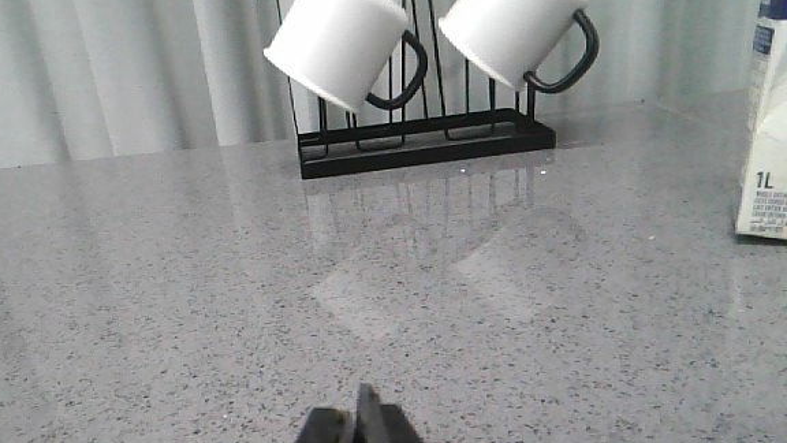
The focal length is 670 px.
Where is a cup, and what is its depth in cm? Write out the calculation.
Location: (506, 34)
Edge pixels: (452, 45), (599, 45)
Span in pixels = 599 - 452 = 147 px
Physical span ≈ 11.2 cm
Depth = focal length · physical span / span in pixels = 670 · 11.2 / 147 = 51.0 cm
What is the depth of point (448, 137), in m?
0.661
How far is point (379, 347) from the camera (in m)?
0.304
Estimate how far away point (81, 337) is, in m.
0.349
